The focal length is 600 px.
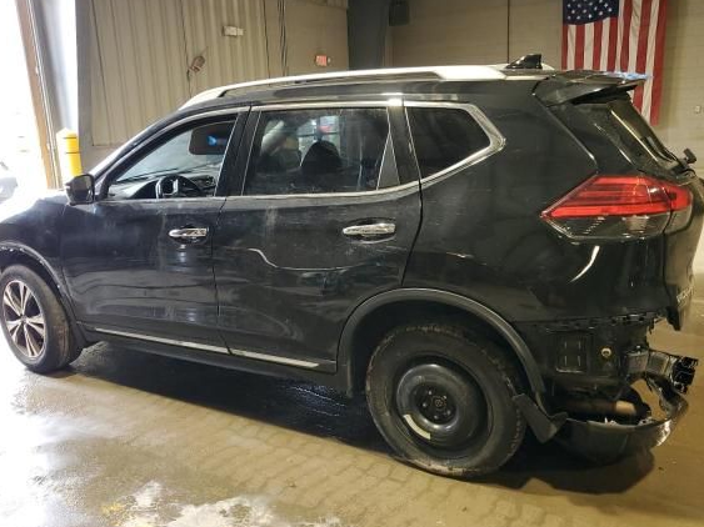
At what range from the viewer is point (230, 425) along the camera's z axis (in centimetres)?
336

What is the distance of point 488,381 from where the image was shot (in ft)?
8.32

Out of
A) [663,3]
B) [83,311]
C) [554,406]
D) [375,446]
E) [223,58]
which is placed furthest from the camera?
[663,3]

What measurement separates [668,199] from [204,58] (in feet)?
27.4

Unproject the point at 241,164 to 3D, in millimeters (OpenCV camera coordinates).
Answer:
(-569, -514, 3075)

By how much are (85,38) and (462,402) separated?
23.3 ft

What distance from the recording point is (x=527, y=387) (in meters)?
2.51

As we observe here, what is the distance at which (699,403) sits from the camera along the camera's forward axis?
11.1 feet

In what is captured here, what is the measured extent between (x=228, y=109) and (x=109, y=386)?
6.74ft

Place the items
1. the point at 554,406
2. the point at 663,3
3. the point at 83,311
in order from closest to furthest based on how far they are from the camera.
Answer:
the point at 554,406, the point at 83,311, the point at 663,3

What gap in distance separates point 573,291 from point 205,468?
1.92m

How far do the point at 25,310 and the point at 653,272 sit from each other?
3839 mm

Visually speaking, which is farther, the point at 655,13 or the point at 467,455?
the point at 655,13

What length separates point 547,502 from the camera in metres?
2.58

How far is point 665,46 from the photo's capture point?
12.9 m

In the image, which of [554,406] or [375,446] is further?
[375,446]

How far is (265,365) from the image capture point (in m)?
3.13

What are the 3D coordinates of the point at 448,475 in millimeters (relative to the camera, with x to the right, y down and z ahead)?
(446, 982, 2760)

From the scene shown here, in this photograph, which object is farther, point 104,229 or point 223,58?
point 223,58

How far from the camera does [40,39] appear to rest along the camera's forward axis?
7.51 metres

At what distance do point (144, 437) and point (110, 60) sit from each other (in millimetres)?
6287

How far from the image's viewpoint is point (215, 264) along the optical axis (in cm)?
309

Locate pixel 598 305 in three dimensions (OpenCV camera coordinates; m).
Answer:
(0.93, 0.16, 2.26)
